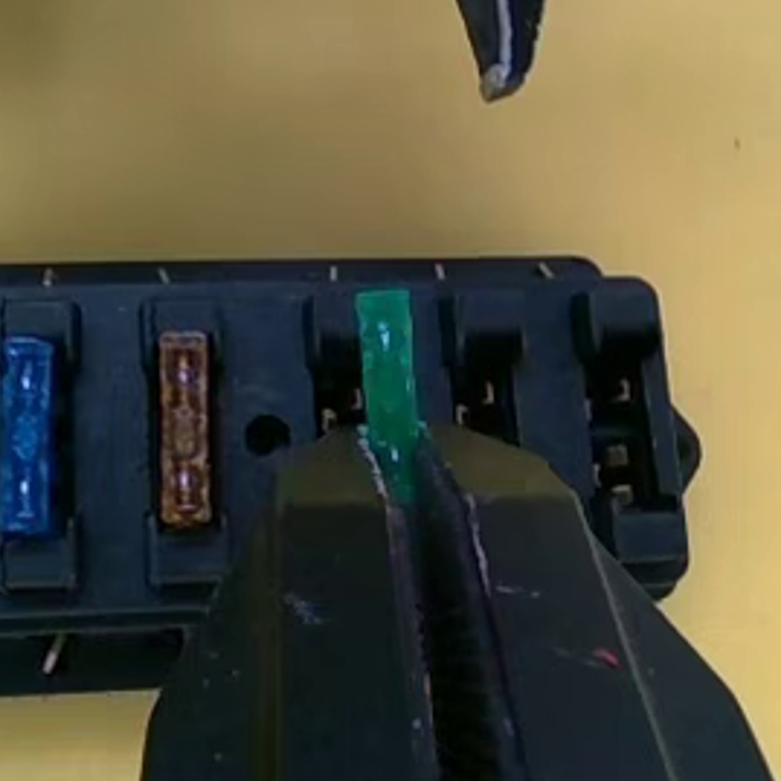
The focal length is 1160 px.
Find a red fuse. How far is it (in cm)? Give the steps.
Location: (187, 506)
Opposite edges: (183, 332), (187, 526)
Size in the image = sqrt((187 - 183)**2 + (526 - 332)**2) = 194 px
Physical size ~ 2.0 cm
Depth = focal length * physical size / size in the image = 1160 * 2.0 / 194 = 12.0 cm
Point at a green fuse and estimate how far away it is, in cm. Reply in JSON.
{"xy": [393, 425], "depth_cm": 10.3}
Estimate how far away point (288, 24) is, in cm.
15.6
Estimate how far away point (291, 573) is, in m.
0.070
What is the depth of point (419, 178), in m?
0.154
